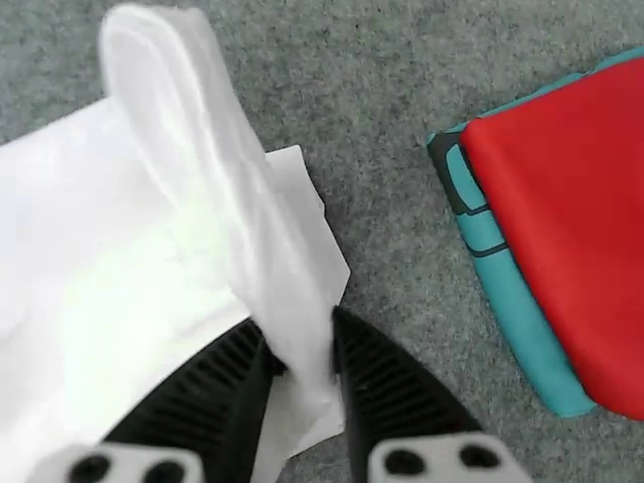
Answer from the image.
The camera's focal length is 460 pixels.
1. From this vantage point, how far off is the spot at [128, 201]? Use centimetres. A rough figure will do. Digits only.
18
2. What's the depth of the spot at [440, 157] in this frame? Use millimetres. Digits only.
215
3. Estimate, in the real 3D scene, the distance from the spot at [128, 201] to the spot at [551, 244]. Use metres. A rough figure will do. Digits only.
0.17
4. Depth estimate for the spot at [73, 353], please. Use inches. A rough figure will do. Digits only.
7
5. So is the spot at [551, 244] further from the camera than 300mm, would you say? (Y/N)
N
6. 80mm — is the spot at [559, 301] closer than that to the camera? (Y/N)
N
